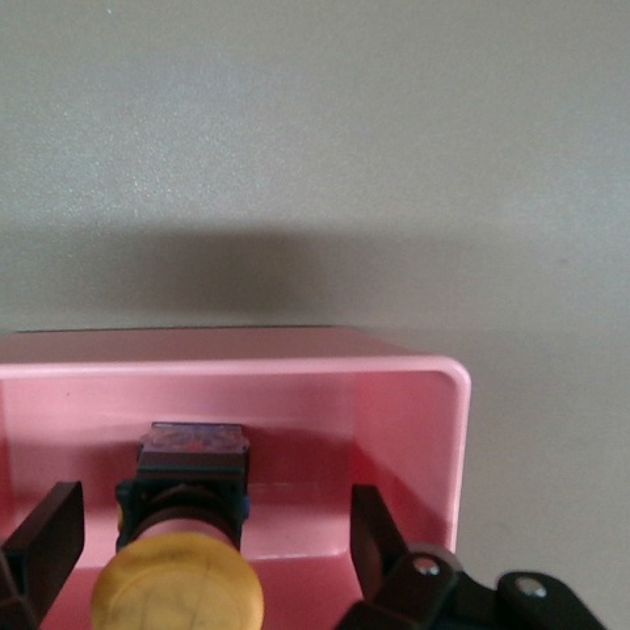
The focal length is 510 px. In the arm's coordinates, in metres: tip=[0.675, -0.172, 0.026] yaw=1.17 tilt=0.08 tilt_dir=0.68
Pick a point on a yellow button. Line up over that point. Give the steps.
Yellow button: at (176, 592)
Spot straight below the gripper: (220, 464)
Offset right in the image: about -0.010 m
Offset up in the image: about 0.010 m, after correcting for the viewing angle (in raw pixels, the point is below the landing spot)
Image right, in the arm's axes = (cos(yaw), sin(yaw)) = (cos(1.17), sin(1.17)) = (0.390, 0.921)
Image up, in the arm's axes = (-sin(yaw), cos(yaw)) = (-0.921, 0.390)
Move = offset right * image right + offset up * image up = -0.010 * (0.390, 0.921) + 0.010 * (-0.921, 0.390) = (-0.013, -0.005) m
Target = tip + move = (0.675, -0.172) + (-0.013, -0.005) = (0.662, -0.177) m
Length of the move = sqrt((-0.013)^2 + (-0.005)^2) = 0.014 m
Lined up before moving (within 0.02 m)? 0.014 < 0.02, so yes
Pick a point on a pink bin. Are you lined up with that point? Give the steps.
Pink bin: at (148, 369)
Spot straight below the gripper: (220, 464)
Offset right in the image: about -0.015 m
Offset up in the image: about 0.054 m
Image right, in the arm's axes = (cos(yaw), sin(yaw)) = (cos(1.17), sin(1.17)) = (0.390, 0.921)
Image up, in the arm's axes = (-sin(yaw), cos(yaw)) = (-0.921, 0.390)
Move = offset right * image right + offset up * image up = -0.015 * (0.390, 0.921) + 0.054 * (-0.921, 0.390) = (-0.056, 0.007) m
Target = tip + move = (0.675, -0.172) + (-0.056, 0.007) = (0.619, -0.165) m
Length of the move = sqrt((-0.056)^2 + 0.007^2) = 0.056 m
Lined up (within 0.02 m)? 0.056 >= 0.02, so no
